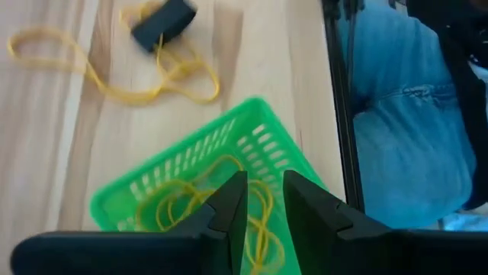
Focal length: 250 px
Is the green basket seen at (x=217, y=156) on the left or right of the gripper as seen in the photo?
Pretty sure it's left.

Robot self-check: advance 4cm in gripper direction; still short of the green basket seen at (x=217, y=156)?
yes

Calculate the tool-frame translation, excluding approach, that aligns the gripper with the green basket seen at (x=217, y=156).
The gripper should go 3.2cm left and 2.2cm down.

